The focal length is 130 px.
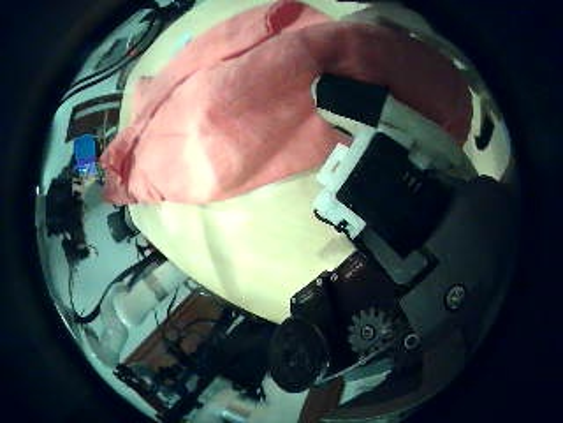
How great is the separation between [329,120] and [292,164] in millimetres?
44

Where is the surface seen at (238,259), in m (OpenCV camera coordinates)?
(-0.055, 0.075, 0.180)

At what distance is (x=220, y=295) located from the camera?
27.3 centimetres

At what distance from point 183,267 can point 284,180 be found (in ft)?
1.232

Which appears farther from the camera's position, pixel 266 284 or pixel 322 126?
pixel 266 284

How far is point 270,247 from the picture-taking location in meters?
0.148

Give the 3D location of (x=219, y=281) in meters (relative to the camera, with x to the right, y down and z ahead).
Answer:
(-0.118, 0.151, 0.238)

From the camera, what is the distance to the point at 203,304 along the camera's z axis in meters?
1.231

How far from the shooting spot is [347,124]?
0.257 feet

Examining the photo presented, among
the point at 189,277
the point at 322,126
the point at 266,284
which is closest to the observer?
the point at 322,126

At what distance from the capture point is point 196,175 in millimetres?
139

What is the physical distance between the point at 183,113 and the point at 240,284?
0.271 m

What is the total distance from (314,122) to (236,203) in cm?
10.8

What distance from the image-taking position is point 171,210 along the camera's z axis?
210 mm

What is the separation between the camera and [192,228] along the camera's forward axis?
198mm

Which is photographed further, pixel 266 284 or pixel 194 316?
pixel 194 316

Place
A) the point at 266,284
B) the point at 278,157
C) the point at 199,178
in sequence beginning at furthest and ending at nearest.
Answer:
the point at 266,284
the point at 199,178
the point at 278,157

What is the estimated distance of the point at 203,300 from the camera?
4.173ft

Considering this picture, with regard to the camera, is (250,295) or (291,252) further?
(250,295)

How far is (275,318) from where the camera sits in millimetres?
223

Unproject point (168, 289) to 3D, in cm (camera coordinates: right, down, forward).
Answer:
(-34.7, 26.2, 29.9)

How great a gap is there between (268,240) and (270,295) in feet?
0.372

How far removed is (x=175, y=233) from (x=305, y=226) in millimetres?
276
